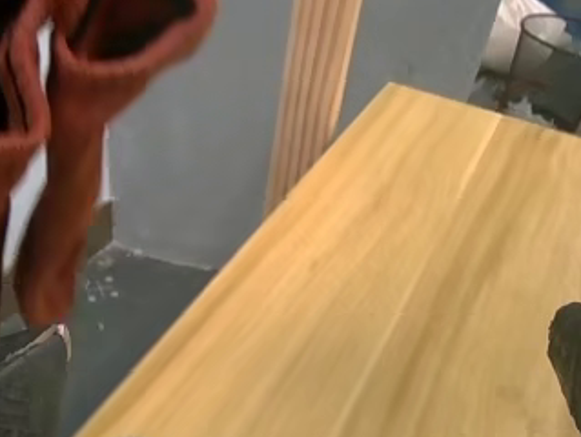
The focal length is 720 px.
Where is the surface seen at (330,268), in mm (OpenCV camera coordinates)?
(21, 28, 399)

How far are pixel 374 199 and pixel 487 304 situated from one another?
0.102m

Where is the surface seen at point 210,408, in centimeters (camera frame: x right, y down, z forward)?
(-3.7, 8.8, 32.3)

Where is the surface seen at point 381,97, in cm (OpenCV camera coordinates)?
(6.8, -9.1, 55.9)

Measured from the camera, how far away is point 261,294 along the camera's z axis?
1.255 ft

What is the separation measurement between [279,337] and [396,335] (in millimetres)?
60

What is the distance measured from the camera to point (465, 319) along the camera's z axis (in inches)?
14.89

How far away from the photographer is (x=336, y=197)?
1.473 ft

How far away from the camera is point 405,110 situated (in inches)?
21.53

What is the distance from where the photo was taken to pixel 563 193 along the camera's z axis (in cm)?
47.1

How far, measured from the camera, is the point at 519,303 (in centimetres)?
39.0

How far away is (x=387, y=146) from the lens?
0.502 m

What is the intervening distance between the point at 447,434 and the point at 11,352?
27.7cm

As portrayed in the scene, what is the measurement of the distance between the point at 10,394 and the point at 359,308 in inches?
12.19

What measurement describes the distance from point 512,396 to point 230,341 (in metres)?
0.141

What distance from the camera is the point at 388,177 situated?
47.3 cm

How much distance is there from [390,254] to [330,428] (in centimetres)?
12.4

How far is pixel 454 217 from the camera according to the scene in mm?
444
